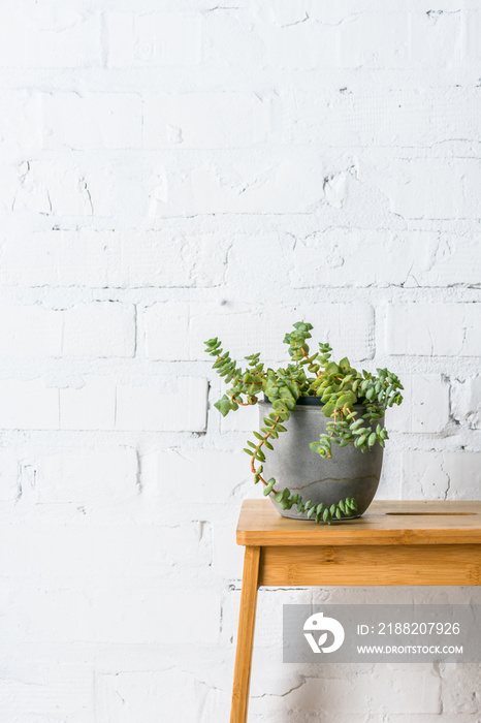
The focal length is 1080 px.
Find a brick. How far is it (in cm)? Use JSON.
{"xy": [353, 694], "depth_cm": 118.5}
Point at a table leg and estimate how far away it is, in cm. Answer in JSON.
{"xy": [245, 635], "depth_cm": 99.8}
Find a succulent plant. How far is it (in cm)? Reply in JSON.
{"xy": [309, 383], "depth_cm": 105.0}
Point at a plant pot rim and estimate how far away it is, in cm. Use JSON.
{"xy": [310, 402], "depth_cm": 102.2}
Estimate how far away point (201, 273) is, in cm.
120.0
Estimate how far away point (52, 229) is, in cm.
121.0
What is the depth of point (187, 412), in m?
1.196
